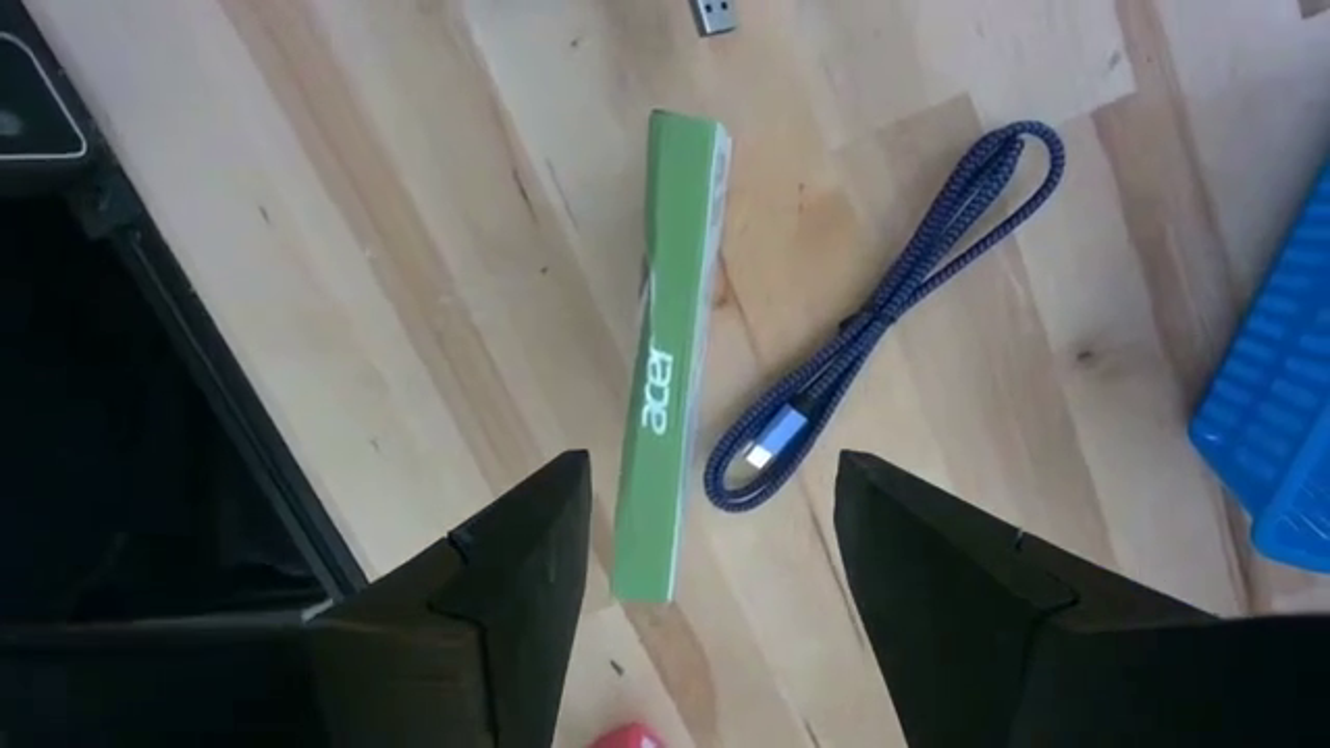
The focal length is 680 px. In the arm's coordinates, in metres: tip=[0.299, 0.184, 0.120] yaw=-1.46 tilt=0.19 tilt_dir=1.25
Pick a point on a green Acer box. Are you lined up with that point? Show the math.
Green Acer box: at (674, 449)
Where the gripper would land: (755, 324)
Gap right in the picture ≈ -0.015 m
Gap up in the picture ≈ -0.012 m
Picture right, in the arm's axes = (cos(yaw), sin(yaw)) = (cos(-1.46), sin(-1.46)) = (0.111, -0.994)
Picture up, in the arm's axes = (-sin(yaw), cos(yaw)) = (0.994, 0.111)
Move = gap right × picture right + gap up × picture up = -0.015 × (0.111, -0.994) + (-0.012) × (0.994, 0.111) = (-0.014, 0.014) m
Goal = tip + move = (0.299, 0.184) + (-0.014, 0.014) = (0.285, 0.198) m
Length of the move = √((-0.014)² + 0.014²) = 0.01980 m
Lined up (within 0.02 m)? 0.01980 < 0.02, so yes
